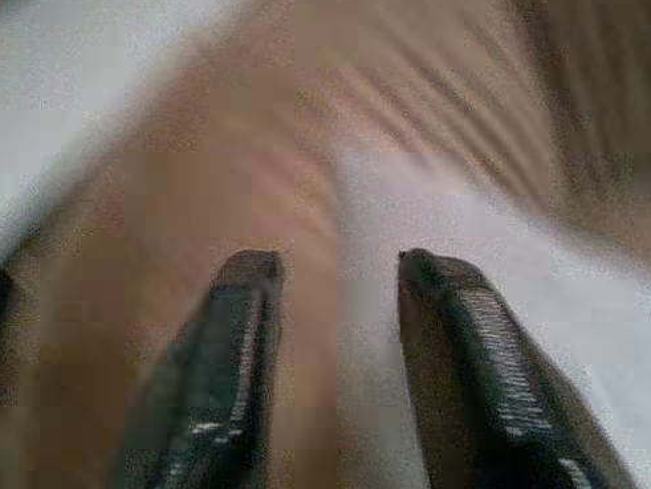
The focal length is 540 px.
Operator: How far is point (456,371) from point (477,373)? I need it in millimeters.
Robot: Around 3 mm, point to point.
Operator: Which is closer to where the photo was taken from, point (178,267) or point (456,371)?
Robot: Point (456,371) is the nearer one.
Operator: Estimate depth: point (385,92). I need it in millimeters.
Robot: Maybe 403 mm.
Operator: From the camera's point of view, how much farther is point (566,192) than point (477,373)? I need it in millimeters.
Robot: Point (566,192) is 481 mm farther back.
Operator: need distance point (385,92) to point (566,192)
I need it in millimeters.
Robot: Best guess: 249 mm.
Operator: At what distance from the camera does point (183,158) appear? I need it in millimeters.
Robot: Maybe 307 mm.
Operator: Give me the depth of point (234,235). I need it in millimeters.
Robot: I'd estimate 285 mm.
